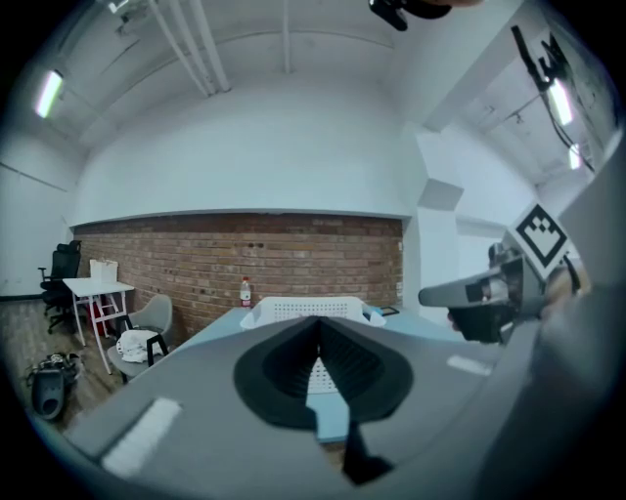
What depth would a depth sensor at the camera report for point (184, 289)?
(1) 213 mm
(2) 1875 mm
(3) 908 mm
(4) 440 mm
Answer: 3
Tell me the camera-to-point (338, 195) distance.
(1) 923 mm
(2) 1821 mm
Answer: 1
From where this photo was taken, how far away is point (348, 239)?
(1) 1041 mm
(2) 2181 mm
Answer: 1
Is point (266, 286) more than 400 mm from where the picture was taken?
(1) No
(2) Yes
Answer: 2
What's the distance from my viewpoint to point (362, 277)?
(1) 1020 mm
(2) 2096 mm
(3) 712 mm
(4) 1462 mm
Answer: 1
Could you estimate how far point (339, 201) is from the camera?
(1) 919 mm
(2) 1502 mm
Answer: 1
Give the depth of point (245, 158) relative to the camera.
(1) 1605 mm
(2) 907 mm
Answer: 2
